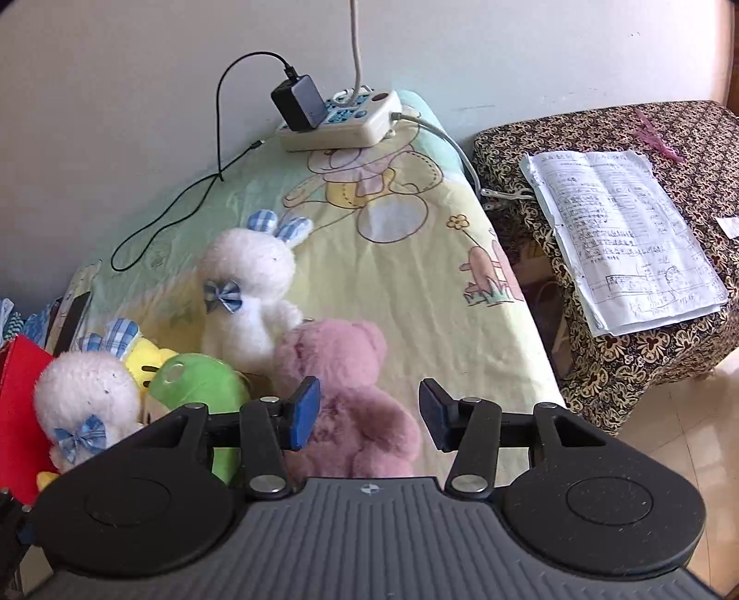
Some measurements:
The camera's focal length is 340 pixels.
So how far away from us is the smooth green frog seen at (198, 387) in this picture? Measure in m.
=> Depth: 0.173 m.
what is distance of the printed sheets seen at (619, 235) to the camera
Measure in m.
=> Around 0.324 m.
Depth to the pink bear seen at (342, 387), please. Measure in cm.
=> 17.1 cm from the camera.
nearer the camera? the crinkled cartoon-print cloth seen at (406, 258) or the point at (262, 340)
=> The point at (262, 340) is nearer.
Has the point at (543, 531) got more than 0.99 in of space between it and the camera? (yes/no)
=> yes
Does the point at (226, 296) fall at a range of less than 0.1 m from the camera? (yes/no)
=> no
